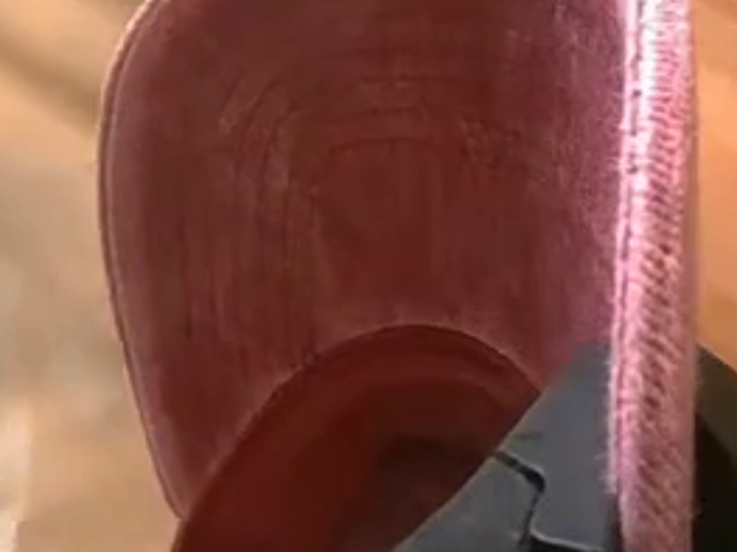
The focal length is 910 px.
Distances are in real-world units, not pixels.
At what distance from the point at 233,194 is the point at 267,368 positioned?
0.032 m

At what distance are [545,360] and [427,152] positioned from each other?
41 mm

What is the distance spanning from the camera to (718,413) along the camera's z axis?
7.8 centimetres

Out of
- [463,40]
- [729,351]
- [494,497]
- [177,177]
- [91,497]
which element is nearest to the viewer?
[494,497]

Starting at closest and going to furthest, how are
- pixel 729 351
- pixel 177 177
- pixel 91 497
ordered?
1. pixel 177 177
2. pixel 729 351
3. pixel 91 497

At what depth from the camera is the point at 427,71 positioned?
5.90 inches

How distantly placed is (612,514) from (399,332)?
109 millimetres

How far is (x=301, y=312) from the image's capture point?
0.574 ft

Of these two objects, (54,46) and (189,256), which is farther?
(54,46)

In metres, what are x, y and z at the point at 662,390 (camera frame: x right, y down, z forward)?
(0.023, 0.009, 0.069)

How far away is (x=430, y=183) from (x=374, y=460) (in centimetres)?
5.1

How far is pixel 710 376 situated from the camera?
87 millimetres

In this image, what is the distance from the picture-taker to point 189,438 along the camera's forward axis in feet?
0.560

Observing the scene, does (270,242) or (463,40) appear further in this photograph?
(270,242)

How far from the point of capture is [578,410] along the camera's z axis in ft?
0.268

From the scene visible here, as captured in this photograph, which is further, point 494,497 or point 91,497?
point 91,497

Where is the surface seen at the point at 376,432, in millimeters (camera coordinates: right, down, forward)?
(2, 28, 169)

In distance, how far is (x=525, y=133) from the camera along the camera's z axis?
14.3 cm

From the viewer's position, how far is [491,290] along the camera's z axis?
16.0cm

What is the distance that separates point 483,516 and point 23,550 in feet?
1.304

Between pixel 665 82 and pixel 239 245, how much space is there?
10.6cm

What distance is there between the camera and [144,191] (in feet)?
0.547

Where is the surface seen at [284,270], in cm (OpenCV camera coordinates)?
(-1.4, -0.1, 17.4)
